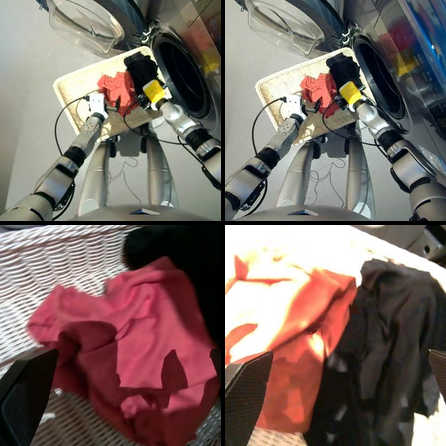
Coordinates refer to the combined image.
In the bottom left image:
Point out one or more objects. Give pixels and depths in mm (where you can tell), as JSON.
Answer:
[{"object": "crumpled red garment", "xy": [143, 349]}, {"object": "woven floor", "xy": [10, 285], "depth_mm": 184}, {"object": "black garment", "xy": [217, 280]}]

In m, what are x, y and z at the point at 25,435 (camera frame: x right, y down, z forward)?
(-0.035, 0.041, 0.073)

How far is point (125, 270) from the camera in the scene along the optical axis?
252 mm

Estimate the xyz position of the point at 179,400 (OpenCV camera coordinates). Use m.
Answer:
(0.059, 0.056, 0.152)

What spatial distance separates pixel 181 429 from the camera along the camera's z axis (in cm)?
15.5

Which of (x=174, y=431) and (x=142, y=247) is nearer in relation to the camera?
(x=174, y=431)

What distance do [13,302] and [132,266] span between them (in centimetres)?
15.6

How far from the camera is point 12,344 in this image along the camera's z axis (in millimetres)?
193

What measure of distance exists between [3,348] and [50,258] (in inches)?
4.15

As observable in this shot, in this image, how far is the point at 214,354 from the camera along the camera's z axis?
10.4 centimetres

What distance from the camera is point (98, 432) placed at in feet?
0.635

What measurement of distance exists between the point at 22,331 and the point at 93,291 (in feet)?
0.314

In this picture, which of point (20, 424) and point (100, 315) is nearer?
point (20, 424)

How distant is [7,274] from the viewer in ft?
0.573

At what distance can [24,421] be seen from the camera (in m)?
0.073

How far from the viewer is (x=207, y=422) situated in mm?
228

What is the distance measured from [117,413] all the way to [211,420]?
5.74 inches

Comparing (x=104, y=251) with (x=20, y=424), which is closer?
(x=20, y=424)
